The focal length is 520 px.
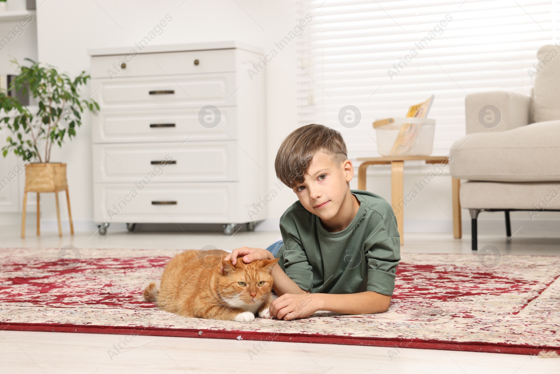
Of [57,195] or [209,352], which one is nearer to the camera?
[209,352]

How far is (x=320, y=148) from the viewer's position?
1.13m

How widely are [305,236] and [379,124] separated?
64.4 inches

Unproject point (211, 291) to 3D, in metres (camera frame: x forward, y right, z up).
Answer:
(1.14, -0.15, -0.23)

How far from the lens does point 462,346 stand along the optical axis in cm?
91

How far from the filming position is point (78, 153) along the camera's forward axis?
3.88 metres

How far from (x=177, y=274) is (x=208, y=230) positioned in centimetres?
238

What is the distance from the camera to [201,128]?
3281 millimetres

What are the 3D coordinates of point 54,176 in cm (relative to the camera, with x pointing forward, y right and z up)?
(345, -149, 7)

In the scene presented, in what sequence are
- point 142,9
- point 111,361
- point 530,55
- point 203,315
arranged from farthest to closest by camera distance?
point 142,9 → point 530,55 → point 203,315 → point 111,361

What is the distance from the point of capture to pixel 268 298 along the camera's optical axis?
1173 mm

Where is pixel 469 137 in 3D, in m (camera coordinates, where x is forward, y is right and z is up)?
(2.28, 0.83, 0.22)

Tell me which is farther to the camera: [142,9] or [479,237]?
[142,9]

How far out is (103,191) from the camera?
3.46 metres

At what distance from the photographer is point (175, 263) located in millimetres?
1351

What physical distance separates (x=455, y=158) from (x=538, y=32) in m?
1.43

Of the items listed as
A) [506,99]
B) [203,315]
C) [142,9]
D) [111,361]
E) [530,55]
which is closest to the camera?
[111,361]

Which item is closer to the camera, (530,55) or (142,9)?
(530,55)

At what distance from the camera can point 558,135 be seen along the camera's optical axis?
6.98 feet

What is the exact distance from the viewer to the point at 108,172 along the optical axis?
3.44 metres

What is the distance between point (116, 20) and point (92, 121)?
88 cm

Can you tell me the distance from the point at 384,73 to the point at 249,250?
2.56 m

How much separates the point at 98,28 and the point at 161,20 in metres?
0.50
